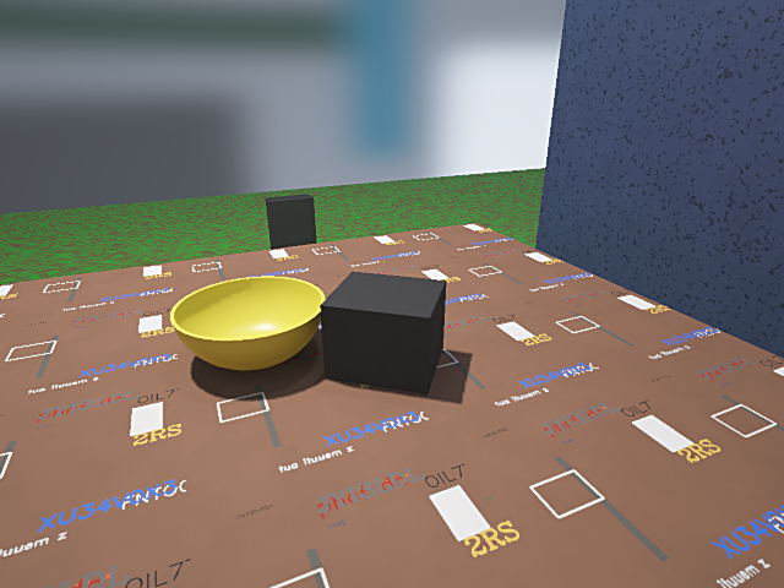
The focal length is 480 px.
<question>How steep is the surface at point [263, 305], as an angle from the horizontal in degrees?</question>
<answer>roughly 56 deg</answer>
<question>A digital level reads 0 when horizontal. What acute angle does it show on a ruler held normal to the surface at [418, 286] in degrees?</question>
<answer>roughly 90 deg</answer>
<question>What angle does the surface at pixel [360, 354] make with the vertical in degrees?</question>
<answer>roughly 0 deg</answer>
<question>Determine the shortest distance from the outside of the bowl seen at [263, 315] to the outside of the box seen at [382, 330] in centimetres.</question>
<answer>roughly 1.3 cm</answer>
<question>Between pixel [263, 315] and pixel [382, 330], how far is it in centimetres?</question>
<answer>roughly 17.4 cm</answer>
